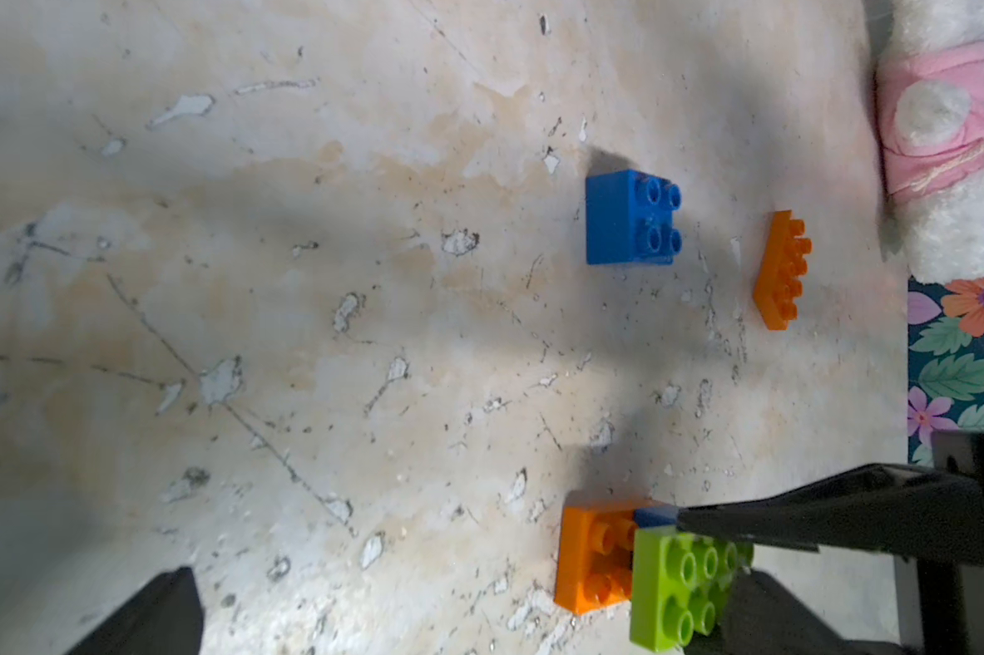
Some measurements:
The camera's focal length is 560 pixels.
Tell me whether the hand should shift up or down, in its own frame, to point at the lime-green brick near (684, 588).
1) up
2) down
2) down
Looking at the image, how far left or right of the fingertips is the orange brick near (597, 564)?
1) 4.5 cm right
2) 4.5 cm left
1) 4.5 cm right
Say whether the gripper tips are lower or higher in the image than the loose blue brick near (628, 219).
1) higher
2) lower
2) lower
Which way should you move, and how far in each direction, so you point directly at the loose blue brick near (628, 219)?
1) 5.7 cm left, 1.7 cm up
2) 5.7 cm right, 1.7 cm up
2) 5.7 cm right, 1.7 cm up
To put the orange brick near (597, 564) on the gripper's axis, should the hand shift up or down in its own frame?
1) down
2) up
1) down
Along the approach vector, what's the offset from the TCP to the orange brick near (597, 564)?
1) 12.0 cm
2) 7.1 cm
2) 7.1 cm
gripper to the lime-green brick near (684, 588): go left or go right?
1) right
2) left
1) right
